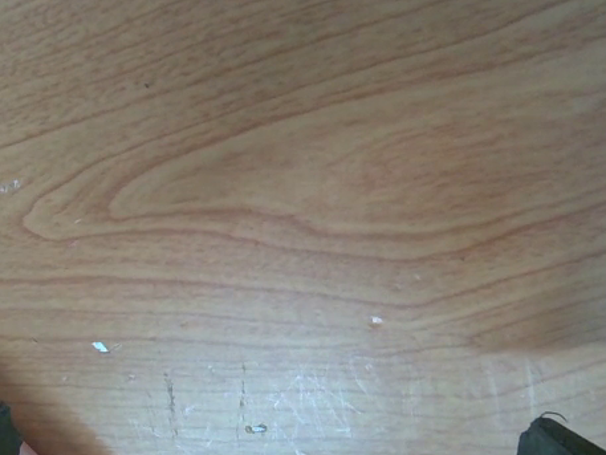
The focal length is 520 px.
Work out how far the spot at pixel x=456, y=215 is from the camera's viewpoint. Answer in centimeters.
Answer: 11.0 cm
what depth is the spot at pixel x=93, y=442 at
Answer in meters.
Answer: 0.145 m
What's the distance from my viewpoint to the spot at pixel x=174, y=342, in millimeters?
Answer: 131 mm
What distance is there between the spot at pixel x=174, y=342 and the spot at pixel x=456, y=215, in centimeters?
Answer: 7.6 cm
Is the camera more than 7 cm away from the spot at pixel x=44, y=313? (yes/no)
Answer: Yes
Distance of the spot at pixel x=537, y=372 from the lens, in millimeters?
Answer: 116 mm
